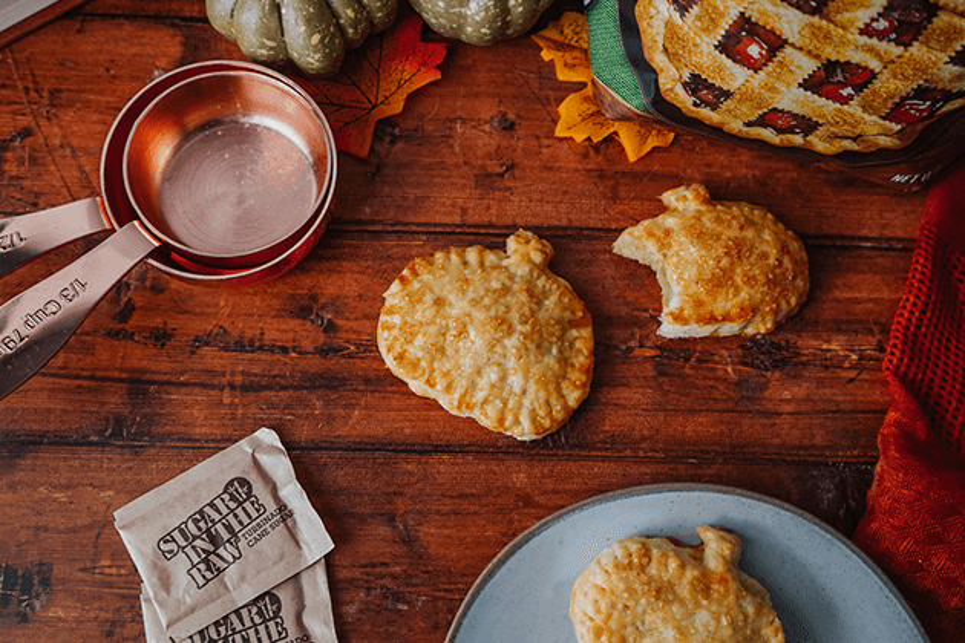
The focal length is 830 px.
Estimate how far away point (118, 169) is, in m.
0.301
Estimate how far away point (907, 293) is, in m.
0.310
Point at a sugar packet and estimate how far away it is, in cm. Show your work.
Location: (222, 533)
Endpoints: (146, 587), (297, 481)
Size in pixels = sqrt((297 - 146)^2 + (587 - 481)^2) = 184 px
Real size ≈ 6.6 cm
Distance from the camera = focal length * real size / size in pixels = 830 * 6.6 / 184 = 29.8 cm
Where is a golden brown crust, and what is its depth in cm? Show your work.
Location: (490, 336)
Endpoints: (391, 287), (588, 385)
Size in pixels = sqrt((588 - 391)^2 + (385 - 287)^2) = 220 px
Real size ≈ 7.9 cm
Distance from the camera = focal length * real size / size in pixels = 830 * 7.9 / 220 = 29.8 cm
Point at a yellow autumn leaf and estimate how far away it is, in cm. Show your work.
Location: (585, 100)
Endpoints: (546, 28), (636, 159)
Size in pixels = sqrt((636 - 546)^2 + (159 - 28)^2) = 159 px
Real size ≈ 6.2 cm
Distance from the camera = focal length * real size / size in pixels = 830 * 6.2 / 159 = 32.4 cm
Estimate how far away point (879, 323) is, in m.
0.318
